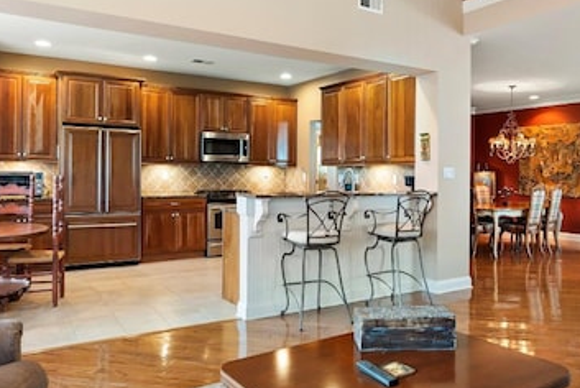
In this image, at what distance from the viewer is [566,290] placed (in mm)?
5068

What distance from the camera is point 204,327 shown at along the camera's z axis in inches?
159

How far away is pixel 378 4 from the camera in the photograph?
452cm

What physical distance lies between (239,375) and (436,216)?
11.8 ft

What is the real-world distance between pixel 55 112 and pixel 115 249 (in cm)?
195

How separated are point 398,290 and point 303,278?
1.28 meters

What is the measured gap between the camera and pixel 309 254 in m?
4.65

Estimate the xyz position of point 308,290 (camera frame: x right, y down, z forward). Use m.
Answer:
(0.18, 0.89, 4.63)

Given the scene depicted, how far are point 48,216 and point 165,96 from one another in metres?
2.27

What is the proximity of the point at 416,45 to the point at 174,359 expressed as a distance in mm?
3518

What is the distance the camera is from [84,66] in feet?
22.4

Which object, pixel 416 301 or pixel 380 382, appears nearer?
pixel 380 382

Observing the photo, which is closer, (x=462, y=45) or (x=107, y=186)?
(x=462, y=45)

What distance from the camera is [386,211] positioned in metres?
4.94

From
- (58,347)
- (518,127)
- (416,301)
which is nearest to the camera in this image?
(58,347)

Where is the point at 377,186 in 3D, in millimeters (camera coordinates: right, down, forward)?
(1205, -107, 6647)

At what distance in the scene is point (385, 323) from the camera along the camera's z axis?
2064 mm

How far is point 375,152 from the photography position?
6058mm

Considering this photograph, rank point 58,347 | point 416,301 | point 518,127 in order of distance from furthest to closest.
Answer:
point 518,127 → point 416,301 → point 58,347

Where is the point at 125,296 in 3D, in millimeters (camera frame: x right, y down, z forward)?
(-1618, 1013, 5094)

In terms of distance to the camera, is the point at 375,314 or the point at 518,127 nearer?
the point at 375,314

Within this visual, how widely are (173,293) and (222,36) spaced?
2.71 meters

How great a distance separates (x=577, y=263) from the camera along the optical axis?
6.54 metres
